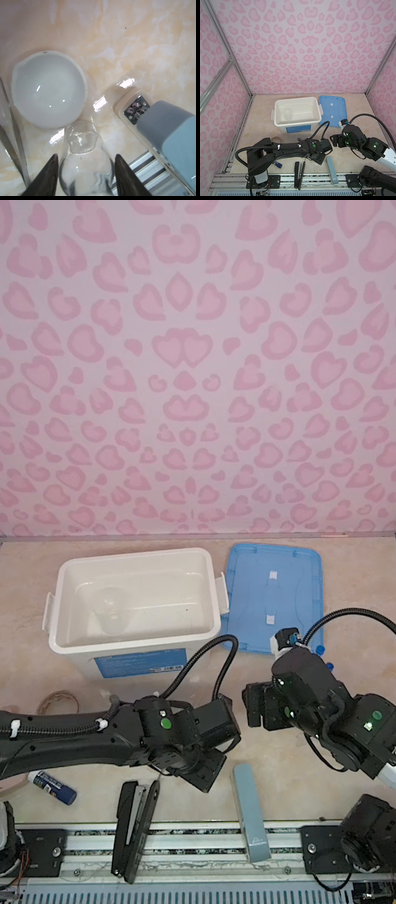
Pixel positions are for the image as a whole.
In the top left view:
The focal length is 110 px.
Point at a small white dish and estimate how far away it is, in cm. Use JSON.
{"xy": [49, 89], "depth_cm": 10.7}
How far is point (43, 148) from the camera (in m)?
0.133
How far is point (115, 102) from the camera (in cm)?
13.1
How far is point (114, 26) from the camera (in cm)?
11.3
